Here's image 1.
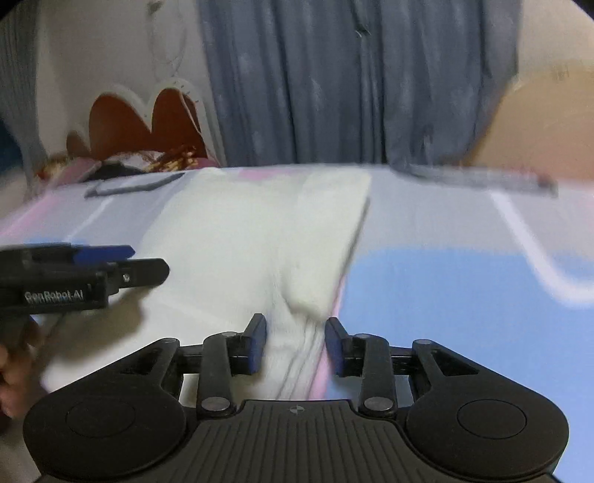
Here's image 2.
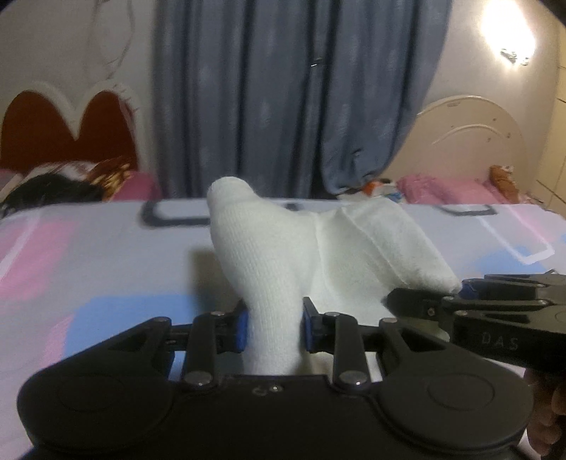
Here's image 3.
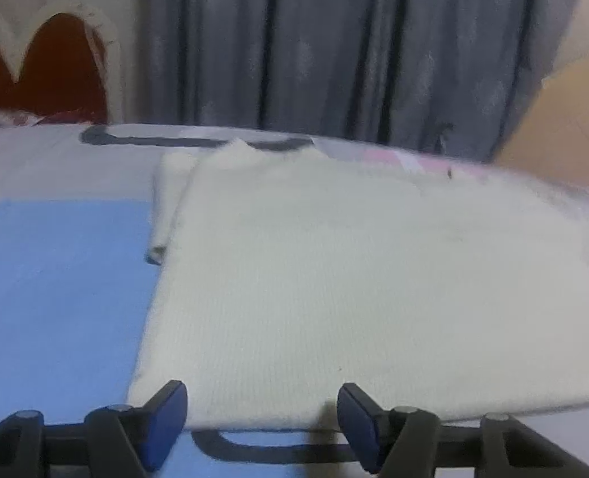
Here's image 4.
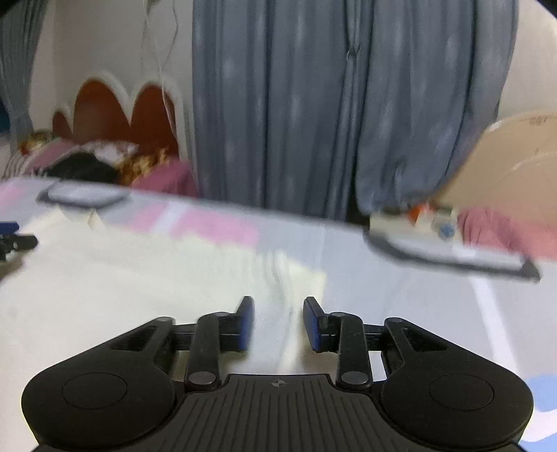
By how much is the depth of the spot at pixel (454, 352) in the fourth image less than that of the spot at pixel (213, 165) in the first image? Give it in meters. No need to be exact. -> 1.23m
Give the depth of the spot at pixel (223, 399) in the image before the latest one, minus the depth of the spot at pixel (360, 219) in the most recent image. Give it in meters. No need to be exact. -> -0.92m
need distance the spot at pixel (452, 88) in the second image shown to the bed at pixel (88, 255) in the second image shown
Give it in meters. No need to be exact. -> about 1.75m
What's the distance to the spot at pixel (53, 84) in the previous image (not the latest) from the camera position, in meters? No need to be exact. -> about 1.12m
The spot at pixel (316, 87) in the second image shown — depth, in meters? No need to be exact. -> about 1.03m
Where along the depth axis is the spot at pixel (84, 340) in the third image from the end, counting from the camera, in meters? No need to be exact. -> about 0.20m
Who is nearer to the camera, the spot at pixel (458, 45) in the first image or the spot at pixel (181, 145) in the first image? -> the spot at pixel (458, 45) in the first image
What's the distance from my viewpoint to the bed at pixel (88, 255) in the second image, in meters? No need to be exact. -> about 0.28m
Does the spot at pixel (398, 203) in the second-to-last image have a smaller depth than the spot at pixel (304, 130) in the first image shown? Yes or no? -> yes
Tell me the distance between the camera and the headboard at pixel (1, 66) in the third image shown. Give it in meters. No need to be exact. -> about 1.07m
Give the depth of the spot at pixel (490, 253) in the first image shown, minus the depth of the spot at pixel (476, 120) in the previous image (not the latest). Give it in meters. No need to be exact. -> -1.00m
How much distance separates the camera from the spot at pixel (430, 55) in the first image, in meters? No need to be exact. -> about 0.71m
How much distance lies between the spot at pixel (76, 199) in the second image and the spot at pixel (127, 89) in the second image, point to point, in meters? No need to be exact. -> about 0.62m
